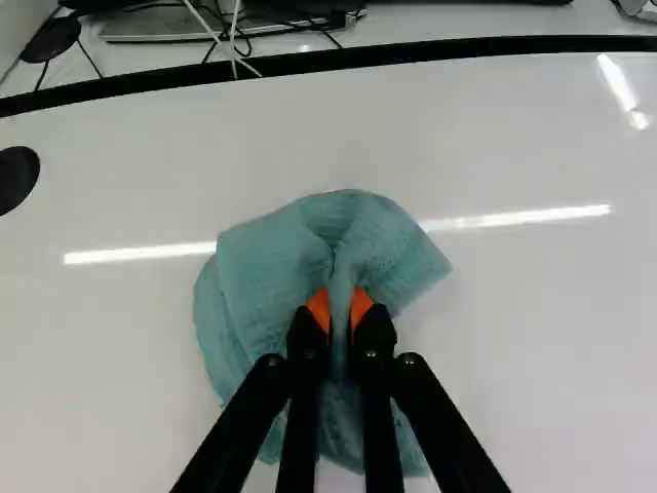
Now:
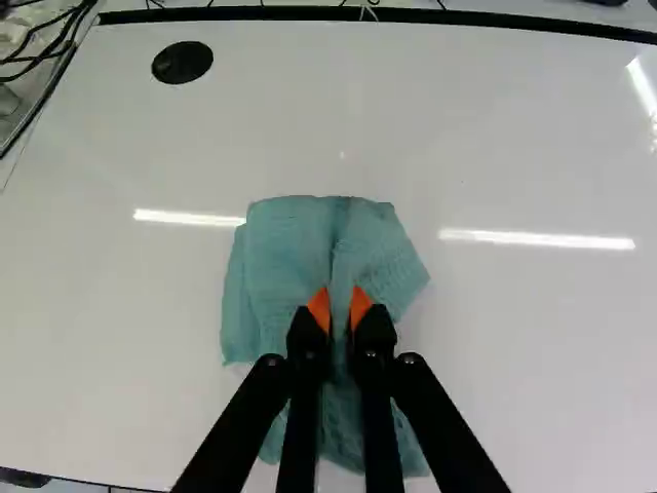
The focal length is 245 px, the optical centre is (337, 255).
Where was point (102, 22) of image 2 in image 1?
out of view
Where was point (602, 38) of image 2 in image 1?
[550, 53]
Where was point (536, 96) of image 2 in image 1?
[467, 162]
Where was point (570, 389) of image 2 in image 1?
out of view
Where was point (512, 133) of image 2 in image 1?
[439, 228]
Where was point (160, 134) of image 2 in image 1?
out of view
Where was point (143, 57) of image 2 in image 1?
out of view
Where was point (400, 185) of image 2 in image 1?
hidden
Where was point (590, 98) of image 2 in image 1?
[540, 151]
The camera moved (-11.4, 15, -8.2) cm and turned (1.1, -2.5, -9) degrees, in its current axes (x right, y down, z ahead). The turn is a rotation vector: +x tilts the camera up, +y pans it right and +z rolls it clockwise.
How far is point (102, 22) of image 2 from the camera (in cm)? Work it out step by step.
Match in image 1: out of view, so can't triangulate
Estimated depth ≈ 38.4 cm
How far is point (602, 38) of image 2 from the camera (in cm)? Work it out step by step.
Match in image 1: (550, 53)
Lens distortion: too large to triangulate
Estimated depth ≈ 36.6 cm
